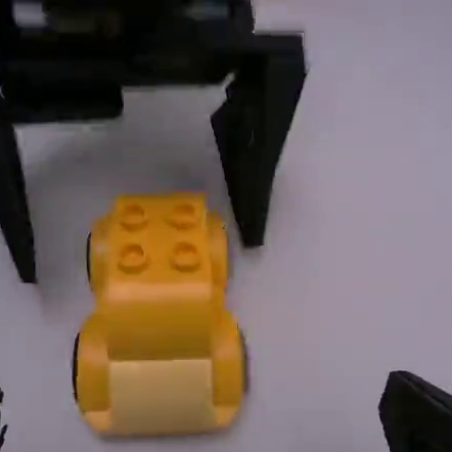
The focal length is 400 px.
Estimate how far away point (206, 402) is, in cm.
12.9
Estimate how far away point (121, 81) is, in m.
0.168
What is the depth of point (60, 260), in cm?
19.4
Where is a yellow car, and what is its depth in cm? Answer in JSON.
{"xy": [161, 352], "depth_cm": 12.6}
